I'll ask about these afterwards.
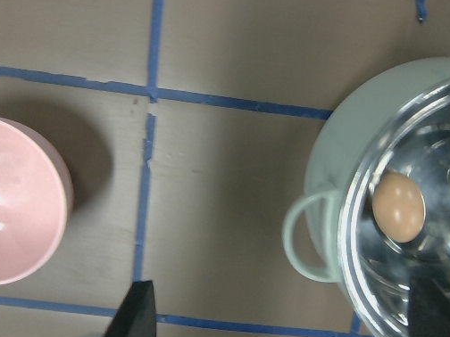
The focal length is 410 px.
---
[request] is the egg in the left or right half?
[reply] right
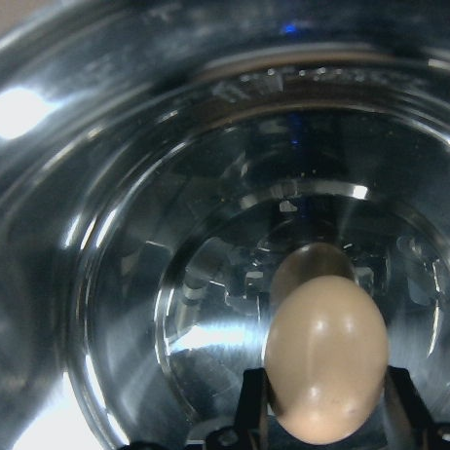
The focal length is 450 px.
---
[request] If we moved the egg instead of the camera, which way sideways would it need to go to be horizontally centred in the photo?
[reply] left
